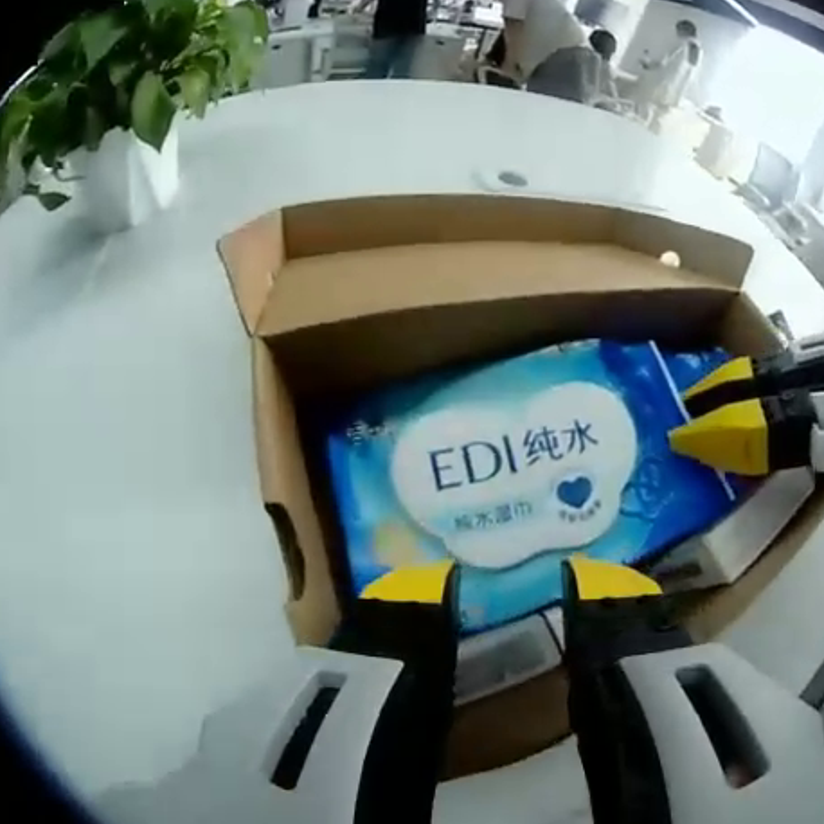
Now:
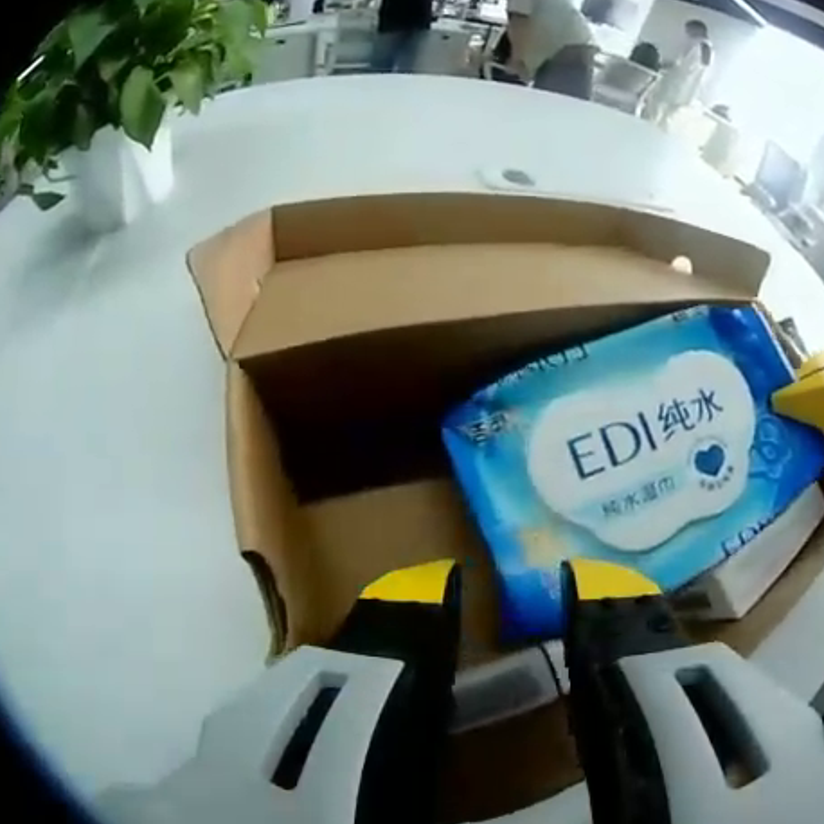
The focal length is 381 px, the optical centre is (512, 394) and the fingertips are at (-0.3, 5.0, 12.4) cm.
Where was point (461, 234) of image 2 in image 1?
[460, 233]
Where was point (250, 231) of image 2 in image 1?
[265, 228]
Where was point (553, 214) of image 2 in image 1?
[548, 214]
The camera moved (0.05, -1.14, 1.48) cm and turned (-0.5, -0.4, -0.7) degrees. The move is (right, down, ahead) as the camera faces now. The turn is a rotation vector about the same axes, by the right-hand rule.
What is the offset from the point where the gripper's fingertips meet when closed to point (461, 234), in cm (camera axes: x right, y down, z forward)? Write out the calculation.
Match in image 1: (460, 233)
Lens distortion: small
With the camera's turn undone = (460, 233) rotated by (0.5, 0.4, 0.7) degrees = (465, 229)
Parallax in y = 229 - 234 = -5 px, too small to triangulate
Depth by eye ≈ 26.1 cm
Right of the camera ≈ -3.8 cm
Down from the camera ≈ -11.8 cm
From the fingertips = (right, down, depth) - fingertips = (-3.8, -11.8, 26.1) - (-0.3, 5.0, 12.4) = (-3.5, -16.8, 13.7) cm
Would the fingertips close on that exact spot? no
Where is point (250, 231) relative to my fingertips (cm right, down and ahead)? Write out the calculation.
Match in image 1: (265, 228)
Lens distortion: too large to triangulate
Depth by eye ≈ 14.5 cm
Right of the camera ≈ -13.2 cm
Down from the camera ≈ -8.2 cm
From the fingertips = (right, down, depth) - fingertips = (-13.2, -8.2, 14.5) - (-0.3, 5.0, 12.4) = (-12.9, -13.2, 2.1) cm
Would the fingertips close on that exact spot? no
